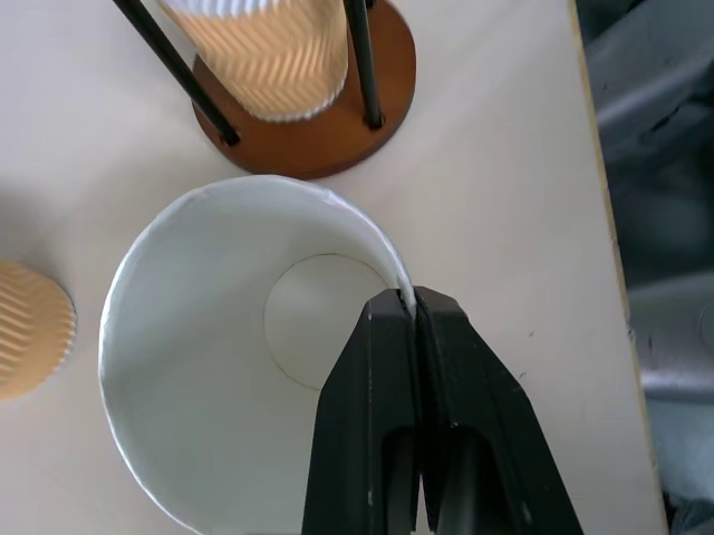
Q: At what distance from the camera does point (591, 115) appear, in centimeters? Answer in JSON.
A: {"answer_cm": 19.7}
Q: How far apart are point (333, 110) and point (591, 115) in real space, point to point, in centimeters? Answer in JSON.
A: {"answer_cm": 11.8}
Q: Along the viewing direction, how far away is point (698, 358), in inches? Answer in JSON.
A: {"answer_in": 11.2}
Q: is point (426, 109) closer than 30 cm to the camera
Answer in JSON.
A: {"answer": true}
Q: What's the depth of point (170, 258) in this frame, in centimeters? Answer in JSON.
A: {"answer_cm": 10.2}
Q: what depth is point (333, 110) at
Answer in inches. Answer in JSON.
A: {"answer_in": 7.9}
